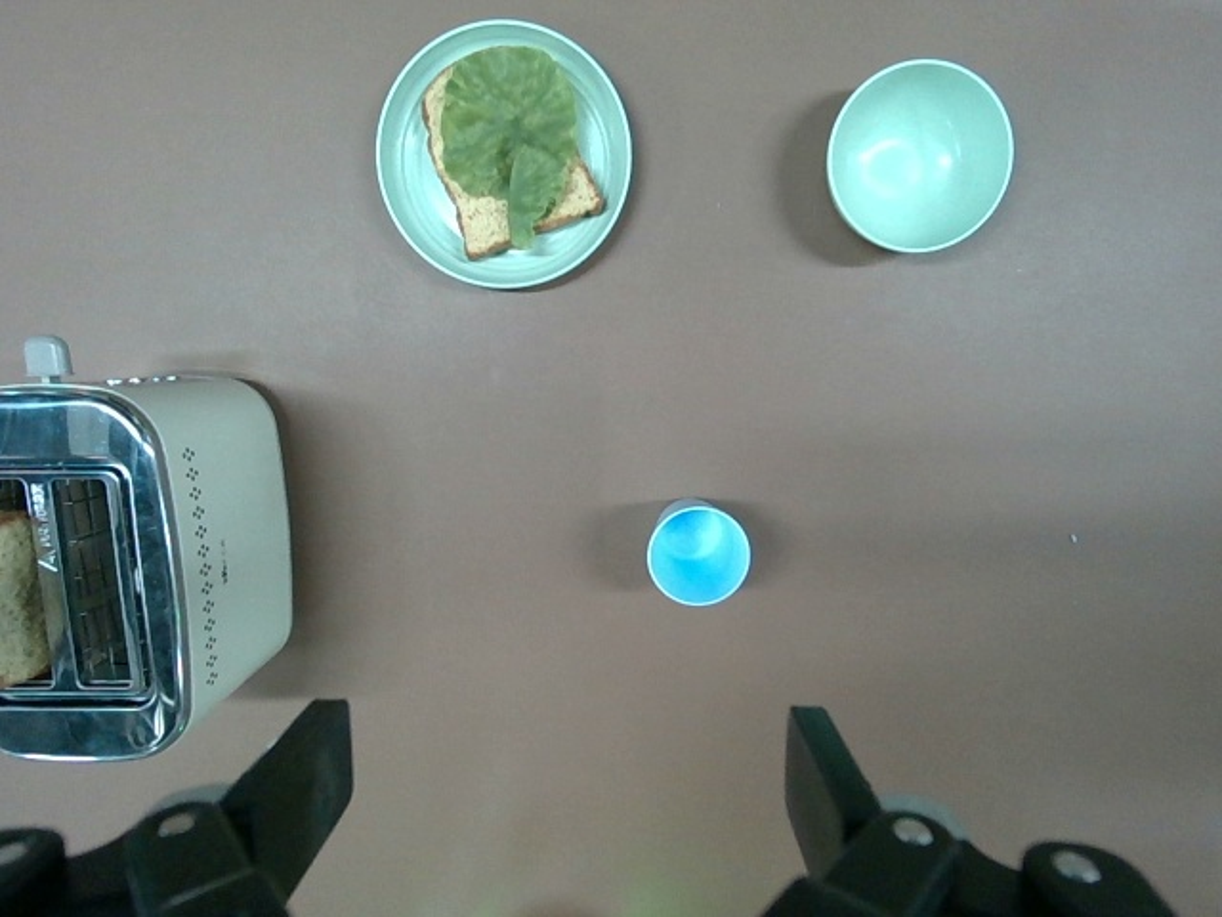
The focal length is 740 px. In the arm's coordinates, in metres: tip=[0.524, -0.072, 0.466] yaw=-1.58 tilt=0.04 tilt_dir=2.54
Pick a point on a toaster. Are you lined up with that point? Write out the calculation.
Toaster: pixel (146, 482)
Spot straight below the gripper: (617, 473)
Gap right in the image ≈ -0.289 m
Gap up in the image ≈ 0.022 m
Image right, in the arm's axes = (cos(yaw), sin(yaw)) = (cos(-1.58), sin(-1.58)) = (-0.009, -1.000)
Image up, in the arm's axes = (-sin(yaw), cos(yaw)) = (1.000, -0.009)
Move = gap right × image right + gap up × image up = -0.289 × (-0.009, -1.000) + 0.022 × (1.000, -0.009) = (0.025, 0.289) m
New position = tip + move = (0.524, -0.072) + (0.025, 0.289) = (0.549, 0.217) m
Length of the move = √(0.025² + 0.289²) = 0.290 m
Lined up (within 0.02 m)? 0.290 ≥ 0.02, so no
